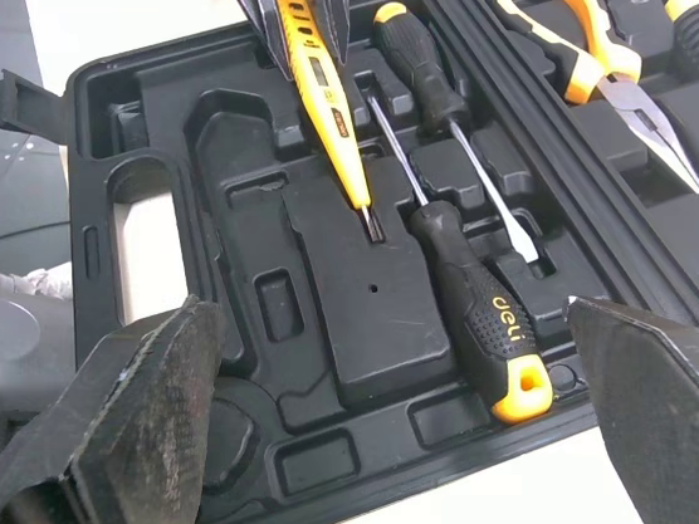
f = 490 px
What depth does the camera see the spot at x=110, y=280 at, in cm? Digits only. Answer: 18.3
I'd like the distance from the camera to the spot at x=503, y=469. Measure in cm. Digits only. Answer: 16.1
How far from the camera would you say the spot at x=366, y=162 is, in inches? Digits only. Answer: 8.4
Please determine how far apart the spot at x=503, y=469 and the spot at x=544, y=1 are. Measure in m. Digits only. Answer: 0.237
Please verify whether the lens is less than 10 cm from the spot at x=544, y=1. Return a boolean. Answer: False
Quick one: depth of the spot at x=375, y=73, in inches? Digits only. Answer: 9.4
